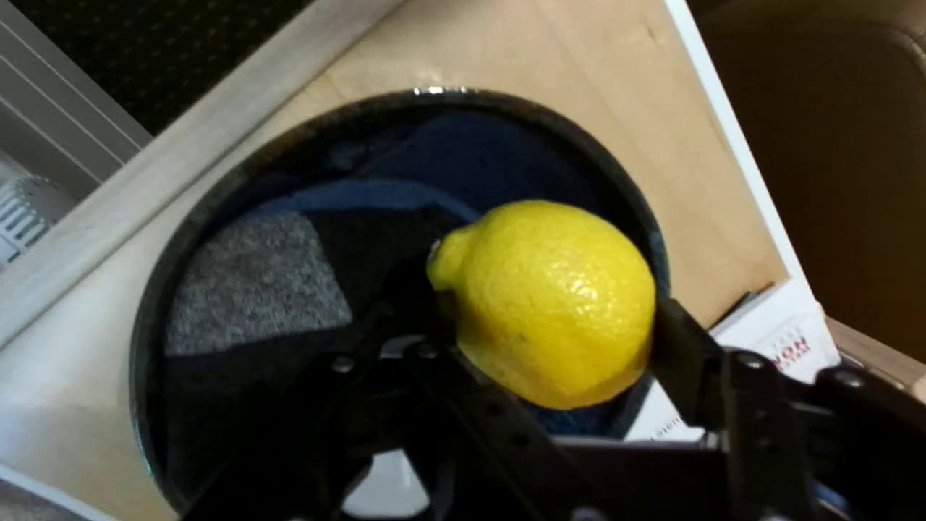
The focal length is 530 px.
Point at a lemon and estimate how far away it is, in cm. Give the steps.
Location: (545, 273)
Opposite edges: (508, 204), (595, 402)
Span in pixels = sqrt((595 - 508)^2 + (402 - 204)^2) = 216 px
True span ≈ 6.5 cm
Depth = focal length * true span / span in pixels = 530 * 6.5 / 216 = 15.9 cm
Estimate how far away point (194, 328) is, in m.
0.168
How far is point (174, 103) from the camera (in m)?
0.814
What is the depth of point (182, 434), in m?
0.171
